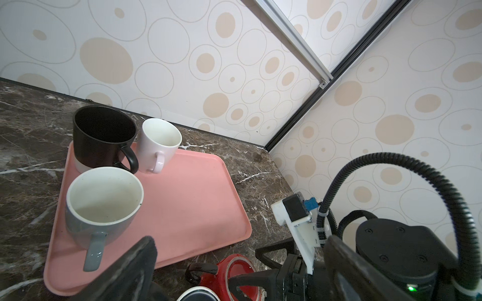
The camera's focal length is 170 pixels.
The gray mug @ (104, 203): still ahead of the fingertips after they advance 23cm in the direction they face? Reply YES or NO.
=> NO
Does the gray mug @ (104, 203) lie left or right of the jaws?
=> From what I can see, left.
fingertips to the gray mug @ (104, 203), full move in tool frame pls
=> The gripper should go 21.7cm left, 10.7cm down and 14.4cm forward.
